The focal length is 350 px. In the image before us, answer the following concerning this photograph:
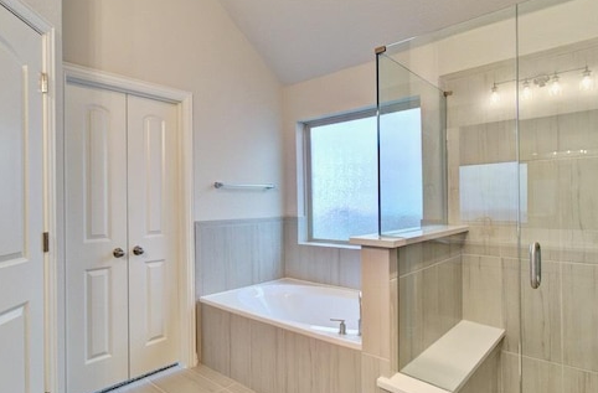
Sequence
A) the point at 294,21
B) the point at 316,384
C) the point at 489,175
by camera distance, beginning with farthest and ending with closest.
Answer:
the point at 294,21 > the point at 489,175 > the point at 316,384

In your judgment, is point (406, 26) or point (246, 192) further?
point (246, 192)

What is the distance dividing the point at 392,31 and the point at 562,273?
182cm

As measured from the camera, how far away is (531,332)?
6.87 ft

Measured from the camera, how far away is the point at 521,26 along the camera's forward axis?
206 centimetres

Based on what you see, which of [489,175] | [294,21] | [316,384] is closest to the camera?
[316,384]

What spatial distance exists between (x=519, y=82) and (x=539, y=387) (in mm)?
1739

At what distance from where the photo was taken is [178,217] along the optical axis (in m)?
2.53

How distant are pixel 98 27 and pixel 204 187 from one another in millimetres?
1232

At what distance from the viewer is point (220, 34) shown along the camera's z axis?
2.84 metres

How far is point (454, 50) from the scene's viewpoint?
2.31 meters

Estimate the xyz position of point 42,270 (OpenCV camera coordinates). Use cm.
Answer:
(-112, 32, 143)

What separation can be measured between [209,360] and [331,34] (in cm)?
261

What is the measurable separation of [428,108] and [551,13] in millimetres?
728

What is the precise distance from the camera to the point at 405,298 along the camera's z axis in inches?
66.6

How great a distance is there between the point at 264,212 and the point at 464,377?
199cm

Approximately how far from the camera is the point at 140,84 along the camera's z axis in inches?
89.2

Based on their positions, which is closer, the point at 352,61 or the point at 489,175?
the point at 489,175

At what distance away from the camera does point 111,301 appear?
2.15m

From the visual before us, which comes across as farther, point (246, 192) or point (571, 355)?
point (246, 192)

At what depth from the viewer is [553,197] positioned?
6.65ft

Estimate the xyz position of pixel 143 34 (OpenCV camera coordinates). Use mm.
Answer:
(-1064, -1101, 2314)

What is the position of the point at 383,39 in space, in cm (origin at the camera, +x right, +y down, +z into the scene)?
(60, -113, 259)
